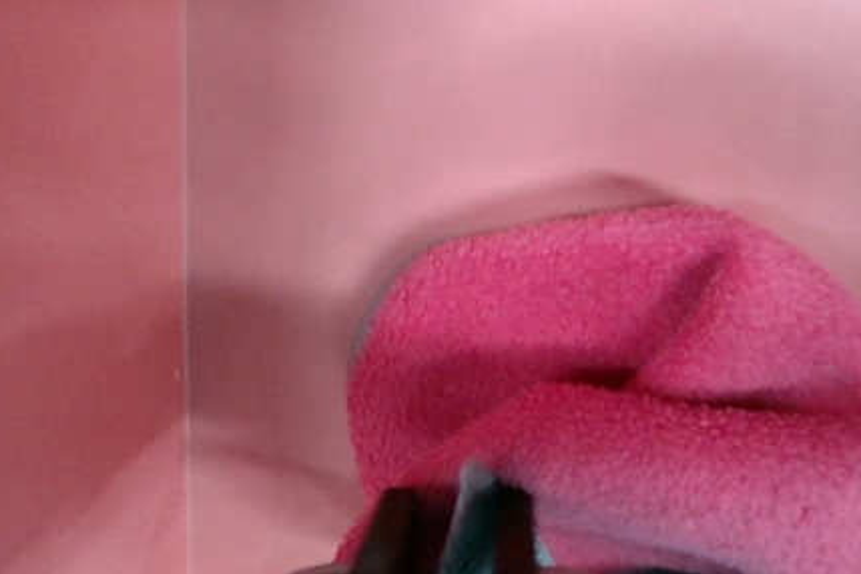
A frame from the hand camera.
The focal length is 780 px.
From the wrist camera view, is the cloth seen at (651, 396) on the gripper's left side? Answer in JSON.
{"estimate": false}
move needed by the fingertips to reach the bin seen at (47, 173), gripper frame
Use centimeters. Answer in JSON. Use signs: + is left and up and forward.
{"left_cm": 6.8, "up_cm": 7.7, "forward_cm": -2.4}
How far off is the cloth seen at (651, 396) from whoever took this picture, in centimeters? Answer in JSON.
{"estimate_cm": 15.8}
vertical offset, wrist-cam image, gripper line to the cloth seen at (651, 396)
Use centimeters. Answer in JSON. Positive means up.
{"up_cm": 3.2}
